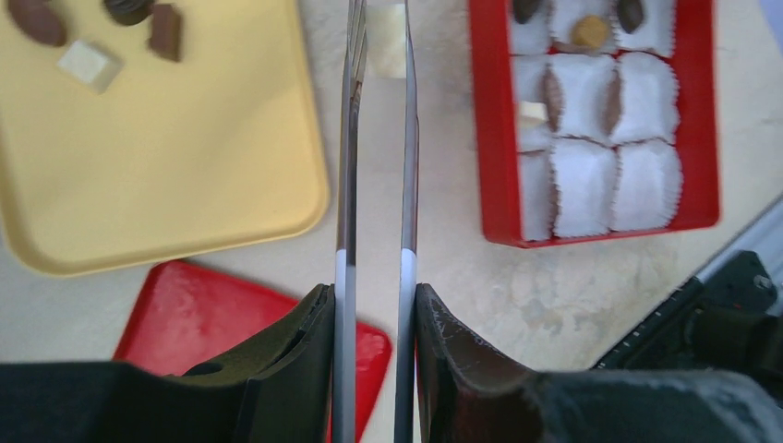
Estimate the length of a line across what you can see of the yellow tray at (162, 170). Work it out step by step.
True size ≈ 17.4 cm
Opposite edges: (137, 25), (173, 257)
Size in the image = √((173 - 137)² + (257 - 25)²) = 235 px
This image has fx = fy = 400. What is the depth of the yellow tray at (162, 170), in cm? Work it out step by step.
Depth = focal length · true size / size in the image = 400 · 17.4 / 235 = 29.6 cm
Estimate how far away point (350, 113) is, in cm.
15.3
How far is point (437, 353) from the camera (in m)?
0.08
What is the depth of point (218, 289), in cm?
31.0
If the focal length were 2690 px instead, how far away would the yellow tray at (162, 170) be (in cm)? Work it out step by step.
Depth = focal length · true size / size in the image = 2690 · 17.4 / 235 = 199.2 cm
